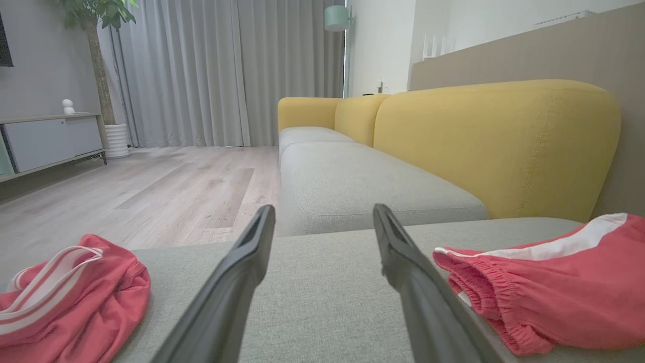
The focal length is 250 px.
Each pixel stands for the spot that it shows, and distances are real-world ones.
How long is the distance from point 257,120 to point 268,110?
0.216 meters

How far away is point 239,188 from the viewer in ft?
5.845

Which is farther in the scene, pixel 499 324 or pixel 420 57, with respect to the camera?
pixel 420 57

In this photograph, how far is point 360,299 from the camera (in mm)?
269

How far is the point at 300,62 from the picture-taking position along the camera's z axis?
3.342m

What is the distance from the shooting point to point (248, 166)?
2.431m

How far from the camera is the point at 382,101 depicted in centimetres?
163.5

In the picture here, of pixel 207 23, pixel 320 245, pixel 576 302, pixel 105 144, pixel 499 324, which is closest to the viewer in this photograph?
pixel 576 302

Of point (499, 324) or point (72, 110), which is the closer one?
point (499, 324)

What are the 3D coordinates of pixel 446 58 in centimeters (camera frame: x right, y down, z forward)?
(71.1, -77.3, 139.1)

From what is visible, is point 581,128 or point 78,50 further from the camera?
point 78,50

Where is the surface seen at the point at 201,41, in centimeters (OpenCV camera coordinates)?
(-153.8, -192.1, 306.5)

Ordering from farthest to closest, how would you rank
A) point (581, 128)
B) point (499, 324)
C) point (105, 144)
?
point (105, 144)
point (581, 128)
point (499, 324)

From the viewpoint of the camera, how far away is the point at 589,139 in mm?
609

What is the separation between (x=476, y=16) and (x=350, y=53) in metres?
1.917

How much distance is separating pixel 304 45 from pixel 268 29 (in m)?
0.495

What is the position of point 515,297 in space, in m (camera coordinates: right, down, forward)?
(0.166, 0.090, 0.206)

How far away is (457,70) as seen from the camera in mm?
1315

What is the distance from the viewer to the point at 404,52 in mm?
1805

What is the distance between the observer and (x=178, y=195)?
163.6cm

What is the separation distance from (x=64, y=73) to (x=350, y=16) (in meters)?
3.163

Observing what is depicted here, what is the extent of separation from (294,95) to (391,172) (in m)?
2.955

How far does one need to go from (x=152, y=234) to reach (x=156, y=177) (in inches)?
42.18
